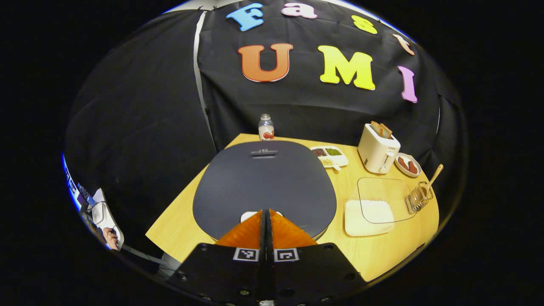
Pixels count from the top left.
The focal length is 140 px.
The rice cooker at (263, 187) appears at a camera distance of 18.5cm.
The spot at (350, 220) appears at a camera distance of 28.1cm.
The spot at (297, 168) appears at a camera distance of 21.5cm.
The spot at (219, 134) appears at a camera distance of 93.6cm.
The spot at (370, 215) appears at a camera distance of 28.0cm.
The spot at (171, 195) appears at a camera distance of 76.7cm.
